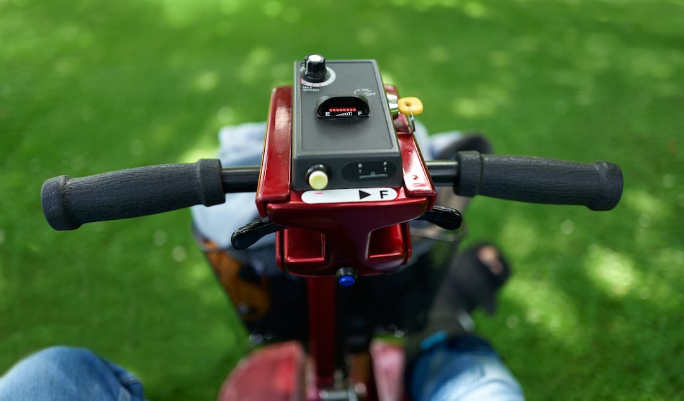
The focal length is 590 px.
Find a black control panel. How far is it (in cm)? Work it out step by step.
Position in the image: (342, 127)
Endpoints: (322, 56), (357, 186)
Apparent size = √((357 − 322)² + (186 − 56)²) = 135 px
Physical size ≈ 9.7 cm
Depth = focal length × physical size ÷ apparent size = 590 × 9.7 ÷ 135 = 42.4 cm
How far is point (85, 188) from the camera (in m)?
0.452
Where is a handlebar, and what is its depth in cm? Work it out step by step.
Position in the image: (229, 180)
Endpoints: (44, 196), (619, 176)
Apparent size = √((619 − 44)² + (196 − 176)²) = 575 px
Physical size ≈ 45.5 cm
Depth = focal length × physical size ÷ apparent size = 590 × 45.5 ÷ 575 = 46.7 cm
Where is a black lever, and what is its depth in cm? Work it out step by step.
Position in the image: (253, 232)
Endpoints: (232, 242), (284, 226)
Apparent size = √((284 − 232)² + (242 − 226)²) = 54 px
Physical size ≈ 4.0 cm
Depth = focal length × physical size ÷ apparent size = 590 × 4.0 ÷ 54 = 43.7 cm
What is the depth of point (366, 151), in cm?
40.1
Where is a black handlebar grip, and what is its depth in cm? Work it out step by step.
Position in the image: (130, 193)
Endpoints: (43, 205), (220, 179)
Apparent size = √((220 − 43)² + (205 − 179)²) = 179 px
Physical size ≈ 13.9 cm
Depth = focal length × physical size ÷ apparent size = 590 × 13.9 ÷ 179 = 45.8 cm
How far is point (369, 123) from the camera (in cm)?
43.0
